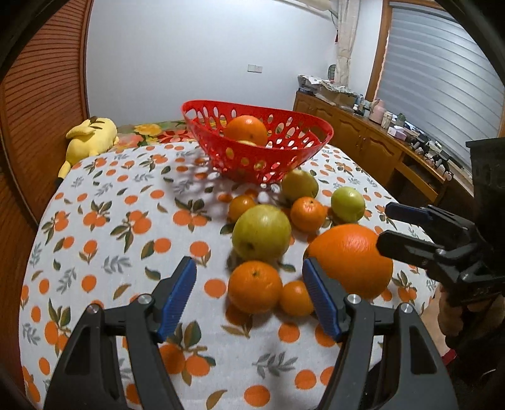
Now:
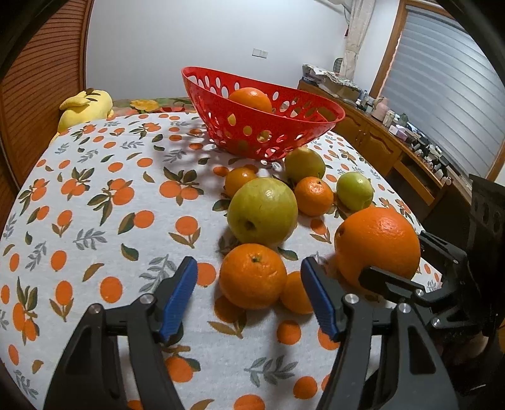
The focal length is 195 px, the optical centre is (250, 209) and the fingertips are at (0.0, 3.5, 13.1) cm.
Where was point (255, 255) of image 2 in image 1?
[254, 270]
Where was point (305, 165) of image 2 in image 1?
[299, 186]
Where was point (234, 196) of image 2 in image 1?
[236, 224]
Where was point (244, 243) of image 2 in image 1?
[247, 260]
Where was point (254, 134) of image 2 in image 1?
[251, 164]
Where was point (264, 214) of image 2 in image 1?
[260, 238]
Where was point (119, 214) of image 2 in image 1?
[140, 243]
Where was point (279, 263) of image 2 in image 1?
[274, 276]
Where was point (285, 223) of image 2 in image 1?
[278, 244]
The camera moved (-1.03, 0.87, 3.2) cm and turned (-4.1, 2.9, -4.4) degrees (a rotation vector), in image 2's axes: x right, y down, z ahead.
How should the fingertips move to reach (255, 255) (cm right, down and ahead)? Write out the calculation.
In image 1: (254, 270)
Lens distortion: small
Corrected for the turn = (254, 270) rotated by (4.1, -2.9, 4.4) degrees = (240, 255)
Disparity in x = 240 - 255 = -15 px
Pixels from centre = 240 - 250 = -10 px
Depth = (focal length * move right - pixels from centre * move ahead) / disparity = (195 * (-1.03) - (-10) * 3.2) / (-15) = (-200.85 - (-32)) / (-15) = -168.85 / (-15) = 11.3 cm
Right of the camera = (x - centre x) * depth / focal length = (255 - 250) * 11.3 / 195 = 0.3 cm
Down from the camera = (y - centre y) * depth / focal length = (255 - 209) * 11.3 / 195 = 2.7 cm
From the fingertips = (right, down, depth) - fingertips = (0.3, 2.7, 11.3) - (0.0, 3.5, 13.1) = (0.3, -0.8, -1.8) cm
Between the fingers? maybe
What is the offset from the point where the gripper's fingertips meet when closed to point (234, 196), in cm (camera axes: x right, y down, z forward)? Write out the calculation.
In image 1: (236, 224)
Lens distortion: too large to triangulate
Estimated depth: about 14.3 cm
Right of the camera = (x - centre x) * depth / focal length = (234 - 250) * 14.3 / 195 = -1.2 cm
Down from the camera = (y - centre y) * depth / focal length = (196 - 209) * 14.3 / 195 = -1.0 cm
From the fingertips = (right, down, depth) - fingertips = (-1.2, -1.0, 14.3) - (0.0, 3.5, 13.1) = (-1.2, -4.5, 1.2) cm
Between the fingers? no
